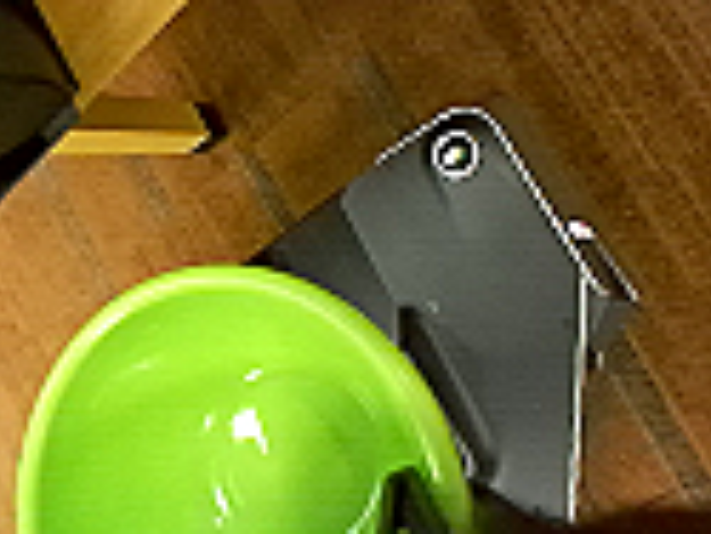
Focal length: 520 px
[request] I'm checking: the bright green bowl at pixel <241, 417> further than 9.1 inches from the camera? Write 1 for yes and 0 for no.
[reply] 0
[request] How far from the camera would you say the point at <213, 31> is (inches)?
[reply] Approximately 42 inches
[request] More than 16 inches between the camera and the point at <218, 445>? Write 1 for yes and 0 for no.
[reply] 0
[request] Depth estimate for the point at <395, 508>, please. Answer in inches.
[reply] Approximately 4 inches
